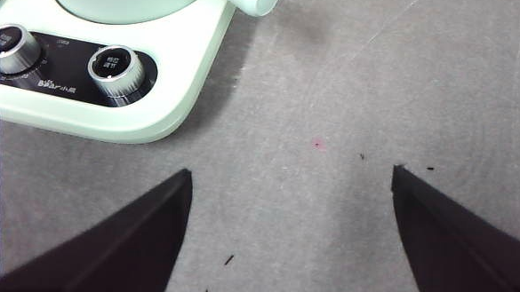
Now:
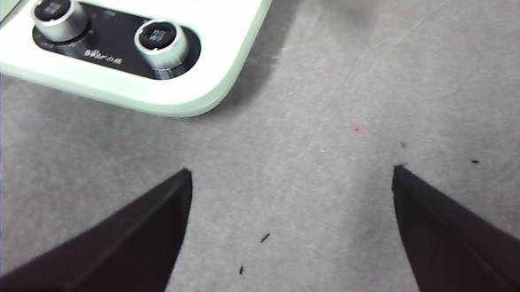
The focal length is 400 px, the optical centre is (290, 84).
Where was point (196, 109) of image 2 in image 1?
[156, 134]
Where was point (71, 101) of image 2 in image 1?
[27, 133]
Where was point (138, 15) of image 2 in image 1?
[92, 42]
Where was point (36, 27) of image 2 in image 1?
out of view
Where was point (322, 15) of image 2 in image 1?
[280, 34]
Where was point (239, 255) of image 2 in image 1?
[203, 279]
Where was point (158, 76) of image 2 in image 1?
[114, 104]
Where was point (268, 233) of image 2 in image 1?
[232, 255]
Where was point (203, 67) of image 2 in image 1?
[160, 89]
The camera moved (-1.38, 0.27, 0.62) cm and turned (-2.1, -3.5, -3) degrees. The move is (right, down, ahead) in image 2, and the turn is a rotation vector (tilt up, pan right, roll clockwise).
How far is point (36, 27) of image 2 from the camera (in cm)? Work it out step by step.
Same point in image 1: out of view, so can't triangulate
Estimated depth ≈ 31.0 cm
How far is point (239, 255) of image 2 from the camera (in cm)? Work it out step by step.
Same point in image 1: (203, 279)
Lens distortion: small
With the camera's turn undone = (203, 279) rotated by (2.1, 3.5, 3) degrees = (220, 255)
Disparity in x = 220 − 239 = -19 px
Pixels from centre = 220 − 290 = -70 px
Depth = (focal length × move right − pixels from centre × move ahead) / disparity = (400 × (-1.38) − (-70) × 0.62) / (-19) = (-552 − (-43.4)) / (-19) = -508.6 / (-19) = 26.8 cm
